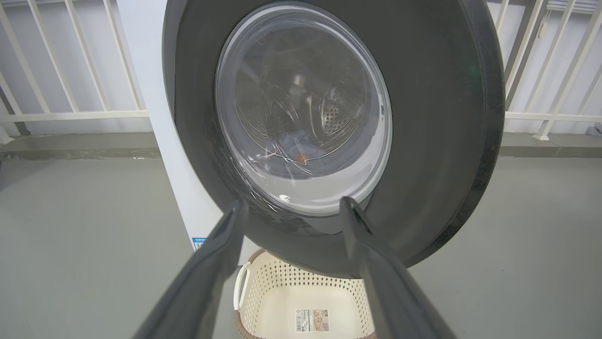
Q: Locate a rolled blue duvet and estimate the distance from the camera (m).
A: no rolled blue duvet in this image
Q: Give the pixel coordinates of the basket.
A: x=282, y=282
